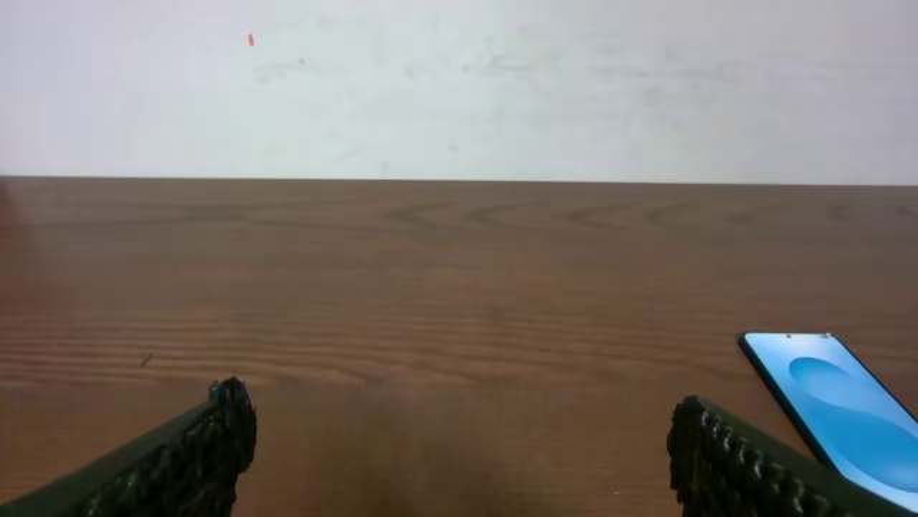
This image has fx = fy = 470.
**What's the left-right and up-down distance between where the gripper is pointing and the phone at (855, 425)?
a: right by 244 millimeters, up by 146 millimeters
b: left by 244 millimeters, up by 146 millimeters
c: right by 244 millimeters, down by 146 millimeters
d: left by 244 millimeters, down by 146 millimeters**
c

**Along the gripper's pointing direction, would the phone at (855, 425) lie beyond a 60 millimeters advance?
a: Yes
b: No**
a

